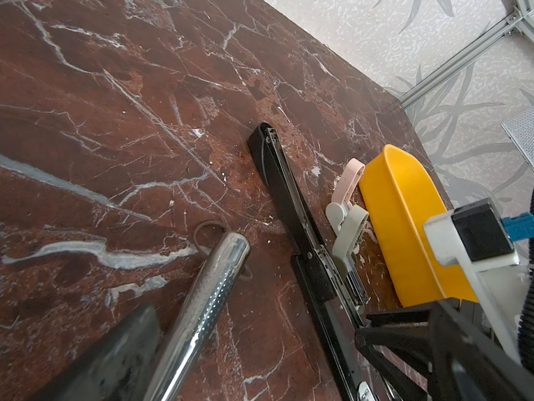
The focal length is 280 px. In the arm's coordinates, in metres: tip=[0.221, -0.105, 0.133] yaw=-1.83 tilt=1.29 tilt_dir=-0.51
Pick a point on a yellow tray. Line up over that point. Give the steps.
Yellow tray: pixel (398, 222)
Going straight down, the gripper lands at: (166, 361)
Offset right in the picture ≈ 0.259 m
Offset up in the picture ≈ 0.163 m
Picture right, in the arm's axes = (cos(yaw), sin(yaw)) = (cos(-1.83), sin(-1.83)) = (-0.256, -0.967)
Picture up, in the arm's axes = (-sin(yaw), cos(yaw)) = (0.967, -0.256)
Move = offset right × picture right + offset up × picture up = 0.259 × (-0.256, -0.967) + 0.163 × (0.967, -0.256) = (0.091, -0.292) m
Goal = tip + move = (0.221, -0.105) + (0.091, -0.292) = (0.312, -0.397) m
Length of the move = √(0.091² + (-0.292)²) = 0.306 m
Lined up before moving (within 0.02 m)? 0.306 ≥ 0.02, so no
